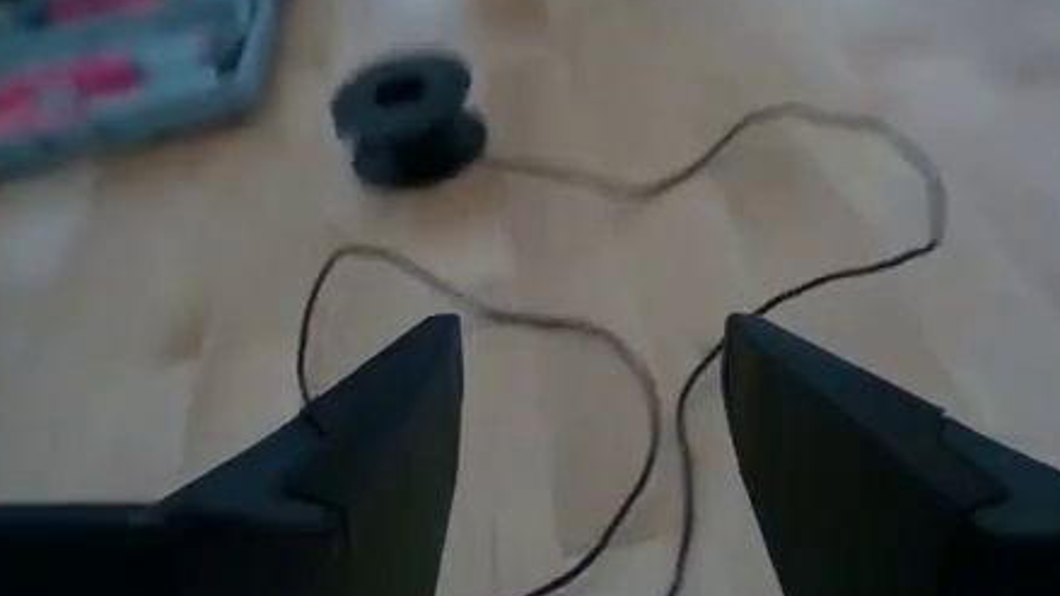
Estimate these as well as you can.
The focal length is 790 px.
- What's the camera depth reading for the puck at pixel x=404, y=119 in cm? Answer in JSON.
- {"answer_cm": 34.9}
- How much is the width of the puck at pixel x=404, y=119 in cm? Answer in JSON.
- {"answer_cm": 5.7}
